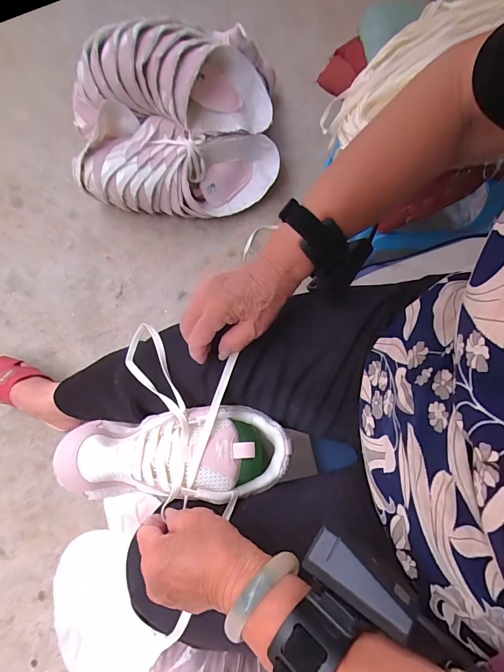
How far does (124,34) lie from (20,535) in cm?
91.3

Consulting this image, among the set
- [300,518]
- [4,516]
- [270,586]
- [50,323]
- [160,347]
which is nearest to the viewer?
[270,586]

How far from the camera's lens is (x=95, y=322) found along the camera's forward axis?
2.603 ft

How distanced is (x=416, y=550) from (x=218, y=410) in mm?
210

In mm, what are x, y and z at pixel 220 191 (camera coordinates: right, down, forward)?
(-71, -322, 815)

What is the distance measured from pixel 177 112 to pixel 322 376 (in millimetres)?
615

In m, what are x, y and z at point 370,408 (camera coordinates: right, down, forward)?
(0.107, 0.065, 0.333)

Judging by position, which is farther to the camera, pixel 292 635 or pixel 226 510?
pixel 226 510

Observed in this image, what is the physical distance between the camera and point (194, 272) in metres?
0.824

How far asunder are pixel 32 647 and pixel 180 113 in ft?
3.246

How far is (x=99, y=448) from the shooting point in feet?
1.195

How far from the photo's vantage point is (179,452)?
36.4 centimetres

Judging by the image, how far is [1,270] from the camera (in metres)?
0.845

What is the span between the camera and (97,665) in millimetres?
437

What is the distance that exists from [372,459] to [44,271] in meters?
0.816

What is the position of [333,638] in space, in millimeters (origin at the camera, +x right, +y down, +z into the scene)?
(48, 180, 219)

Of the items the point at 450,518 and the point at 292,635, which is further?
the point at 450,518

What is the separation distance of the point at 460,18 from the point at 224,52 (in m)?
0.409

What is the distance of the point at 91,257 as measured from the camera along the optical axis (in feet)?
2.697

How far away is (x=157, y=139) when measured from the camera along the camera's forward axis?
743 mm

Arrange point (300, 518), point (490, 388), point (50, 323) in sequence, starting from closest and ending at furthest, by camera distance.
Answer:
point (490, 388), point (300, 518), point (50, 323)

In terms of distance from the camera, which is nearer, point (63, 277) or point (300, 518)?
point (300, 518)

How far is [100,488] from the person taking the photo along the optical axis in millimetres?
377
